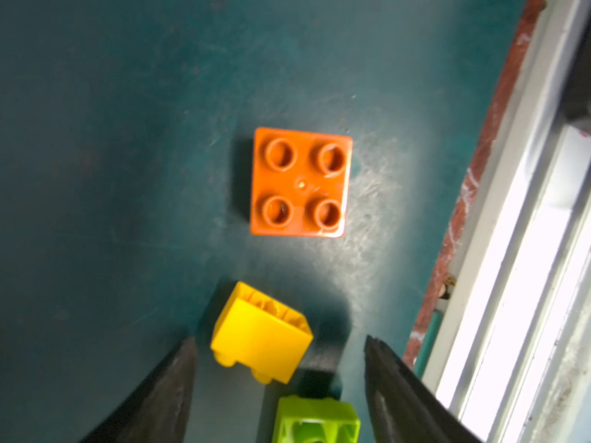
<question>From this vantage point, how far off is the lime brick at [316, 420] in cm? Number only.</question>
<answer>9.9</answer>
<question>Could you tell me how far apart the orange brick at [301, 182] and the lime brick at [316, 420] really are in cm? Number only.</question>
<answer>8.7</answer>
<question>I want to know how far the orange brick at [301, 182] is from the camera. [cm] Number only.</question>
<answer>7.9</answer>
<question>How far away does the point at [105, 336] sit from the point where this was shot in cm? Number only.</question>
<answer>8.8</answer>
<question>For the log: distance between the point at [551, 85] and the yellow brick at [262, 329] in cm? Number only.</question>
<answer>15.9</answer>
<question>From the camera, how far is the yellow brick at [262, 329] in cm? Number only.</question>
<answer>8.7</answer>
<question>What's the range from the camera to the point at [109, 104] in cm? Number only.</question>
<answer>7.9</answer>
